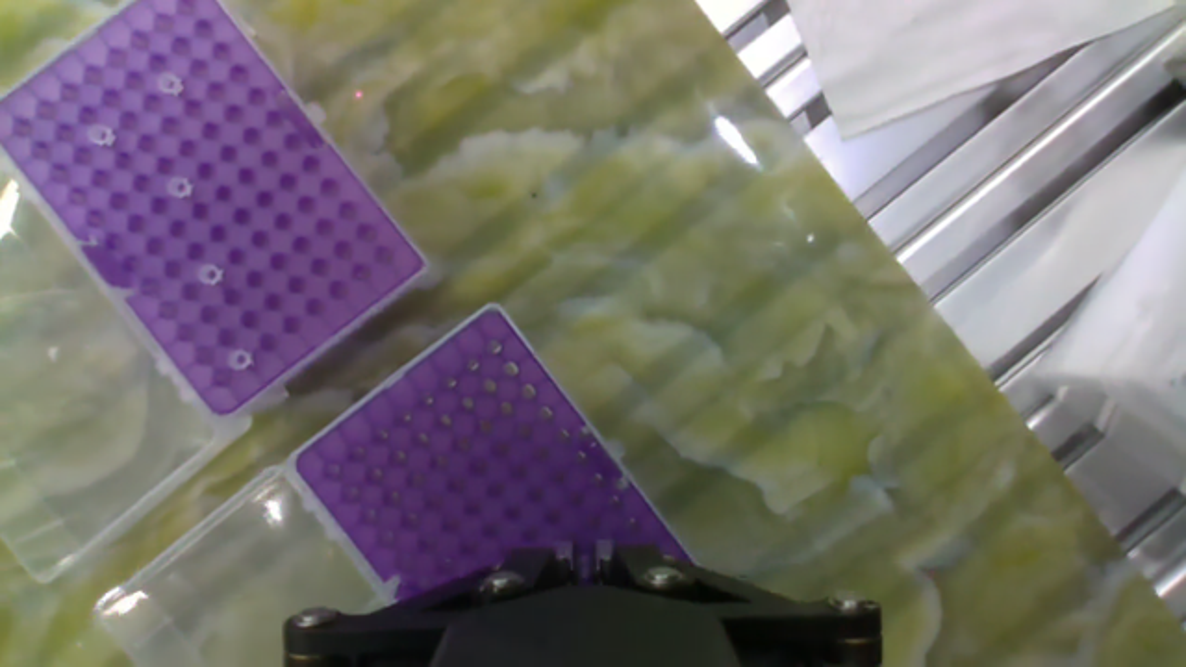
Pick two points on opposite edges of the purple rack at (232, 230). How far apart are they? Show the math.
True span ≈ 12.1 cm
Opposite edges: (80, 43), (323, 346)
Span in pixels = √((323 − 80)² + (346 − 43)²) = 388 px
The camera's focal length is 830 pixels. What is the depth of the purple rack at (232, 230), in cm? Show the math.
Depth = focal length × true span ÷ span in pixels = 830 × 12.1 ÷ 388 = 25.9 cm
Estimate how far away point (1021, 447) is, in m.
0.315
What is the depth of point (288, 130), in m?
0.262
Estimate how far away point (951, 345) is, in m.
0.314
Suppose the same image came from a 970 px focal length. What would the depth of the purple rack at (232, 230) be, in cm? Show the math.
Depth = focal length × true span ÷ span in pixels = 970 × 12.1 ÷ 388 = 30.2 cm
